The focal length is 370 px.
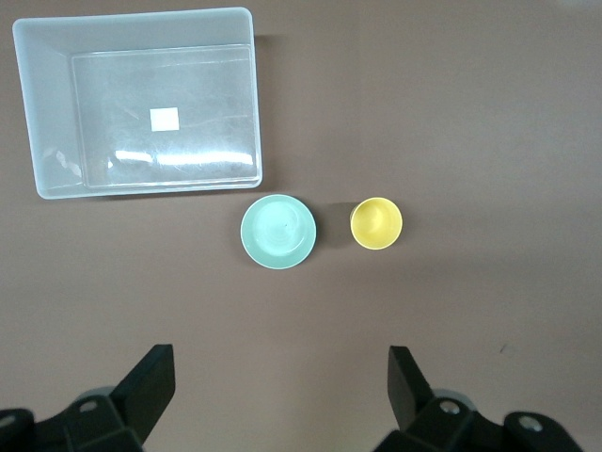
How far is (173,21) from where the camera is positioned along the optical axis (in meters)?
0.498

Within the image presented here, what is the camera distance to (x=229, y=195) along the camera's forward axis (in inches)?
23.99

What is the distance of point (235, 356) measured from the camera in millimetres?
643

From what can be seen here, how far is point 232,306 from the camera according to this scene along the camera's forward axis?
0.632m

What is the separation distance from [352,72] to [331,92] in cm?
4.7

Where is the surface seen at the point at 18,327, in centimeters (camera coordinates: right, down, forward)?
(-49.8, 16.9, 63.0)

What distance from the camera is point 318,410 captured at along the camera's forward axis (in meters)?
0.657

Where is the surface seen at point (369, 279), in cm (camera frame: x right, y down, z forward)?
(11.2, 8.5, 63.0)

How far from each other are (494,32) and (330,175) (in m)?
0.349

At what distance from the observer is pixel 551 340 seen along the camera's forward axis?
0.646 metres

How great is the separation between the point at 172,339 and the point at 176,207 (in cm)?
23.2

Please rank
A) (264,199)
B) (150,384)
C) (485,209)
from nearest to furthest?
1. (150,384)
2. (264,199)
3. (485,209)

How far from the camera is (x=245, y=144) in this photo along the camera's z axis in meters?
0.600

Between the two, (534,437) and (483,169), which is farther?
(483,169)

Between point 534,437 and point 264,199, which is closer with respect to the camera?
point 534,437

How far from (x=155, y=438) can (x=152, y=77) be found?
0.631 metres

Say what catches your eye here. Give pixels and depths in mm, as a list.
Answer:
- empty box (52, 141): 555 mm
- cup (376, 223): 601 mm
- bowl (278, 231): 619 mm

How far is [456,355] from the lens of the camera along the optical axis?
0.647m
